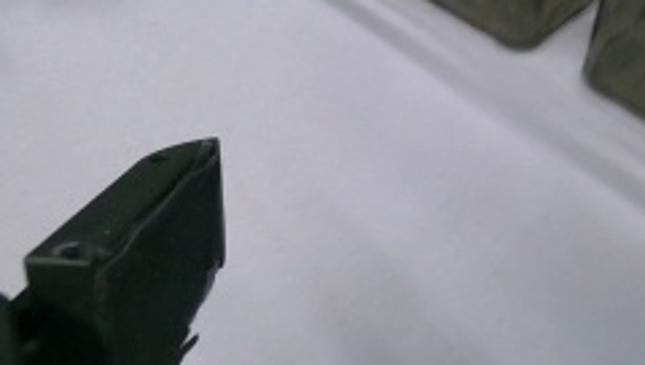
Measured from the camera, the spot at pixel <391, 111> is 20.6cm away.
Of the spot at pixel <393, 165> and the spot at pixel <366, 363>, the one farther from the camera is the spot at pixel <393, 165>.
The range from the camera to the spot at pixel <202, 30> is 25.3cm.
Going straight from the spot at pixel <391, 111> to the spot at pixel <393, 165> covers 2.5cm.
The picture puts the spot at pixel <213, 323> at a depth of 17.1cm.
The Euclidean distance from the spot at pixel <202, 30> to the spot at pixel <189, 347> measures 14.0cm.
From the lens, the spot at pixel <528, 159> is about 18.3cm away.
